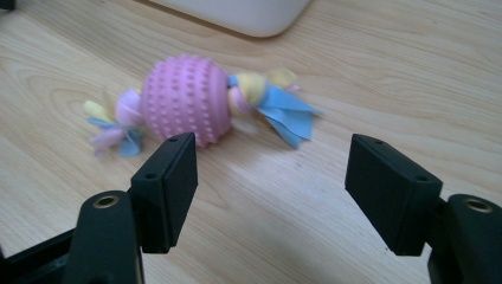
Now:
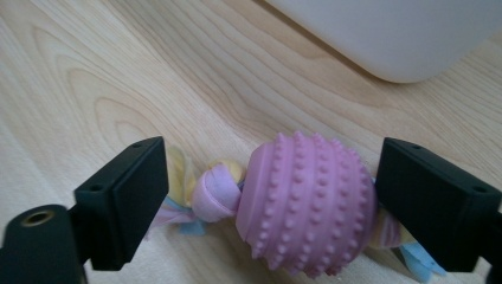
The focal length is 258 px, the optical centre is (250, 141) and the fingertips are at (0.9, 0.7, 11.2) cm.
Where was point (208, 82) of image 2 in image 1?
[135, 65]
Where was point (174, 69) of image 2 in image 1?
[108, 62]
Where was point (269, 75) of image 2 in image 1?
[178, 52]
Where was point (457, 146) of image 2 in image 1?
[316, 67]
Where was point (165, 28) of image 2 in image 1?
[99, 39]
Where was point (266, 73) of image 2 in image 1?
[176, 52]
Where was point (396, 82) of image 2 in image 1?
[266, 36]
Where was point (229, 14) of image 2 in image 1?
[145, 22]
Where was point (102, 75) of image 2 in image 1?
[54, 76]
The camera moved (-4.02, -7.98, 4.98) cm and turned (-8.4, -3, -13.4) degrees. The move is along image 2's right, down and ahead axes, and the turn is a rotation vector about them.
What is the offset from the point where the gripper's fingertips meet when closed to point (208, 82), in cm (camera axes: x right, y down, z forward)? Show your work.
Same point in image 1: (135, 65)
Lens distortion: small
Corrected for the turn = (135, 65) rotated by (8.4, 3, 13.4) degrees = (170, -1)
Shift in y = -1 - 82 = -83 px
Pixels from centre = -1 - 141 = -142 px
Depth = (focal length * move down - pixels from centre * move ahead) / shift = (258 * (-7.98) - (-142) * 4.98) / (-83) = (-2058.84 - (-707.16)) / (-83) = -1351.68 / (-83) = 16.3 cm
Right of the camera = (x - centre x) * depth / focal length = (208 - 250) * 16.3 / 258 = -2.7 cm
Down from the camera = (y - centre y) * depth / focal length = (82 - 141) * 16.3 / 258 = -3.7 cm
From the fingertips = (right, down, depth) - fingertips = (-2.7, -3.7, 16.3) - (0.9, 0.7, 11.2) = (-3.6, -4.4, 5.1) cm
Between the fingers? no
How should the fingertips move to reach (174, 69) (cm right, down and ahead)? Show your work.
Same point in image 1: (108, 62)
Lens distortion: small
Corrected for the turn = (108, 62) rotated by (8.4, 3, 13.4) degrees = (144, -10)
Shift in y = -10 - 69 = -79 px
Pixels from centre = -10 - 141 = -151 px
Depth = (focal length * move down - pixels from centre * move ahead) / shift = (258 * (-7.98) - (-151) * 4.98) / (-79) = (-2058.84 - (-751.98)) / (-79) = -1306.86 / (-79) = 16.5 cm
Right of the camera = (x - centre x) * depth / focal length = (174 - 250) * 16.5 / 258 = -4.9 cm
Down from the camera = (y - centre y) * depth / focal length = (69 - 141) * 16.5 / 258 = -4.6 cm
From the fingertips = (right, down, depth) - fingertips = (-4.9, -4.6, 16.5) - (0.9, 0.7, 11.2) = (-5.8, -5.3, 5.3) cm
Between the fingers? no
